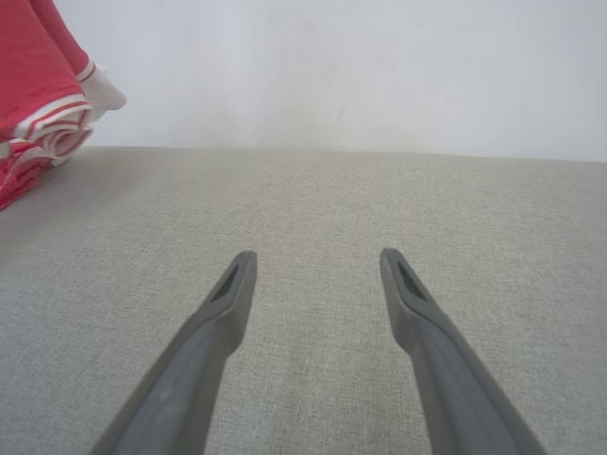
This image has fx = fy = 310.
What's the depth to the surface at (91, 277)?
10.8in.
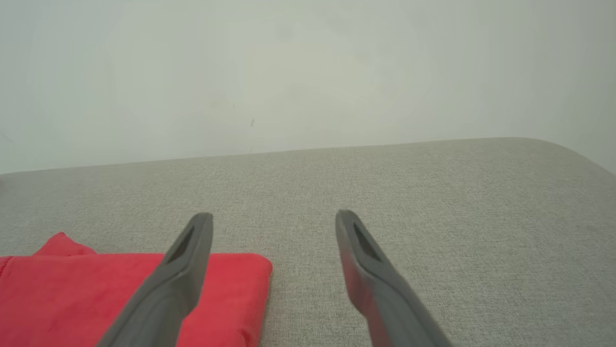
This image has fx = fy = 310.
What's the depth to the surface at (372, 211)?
11.9in.
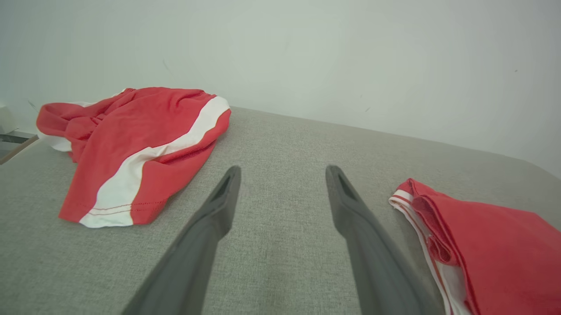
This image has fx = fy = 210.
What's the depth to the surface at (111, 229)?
7.0in.
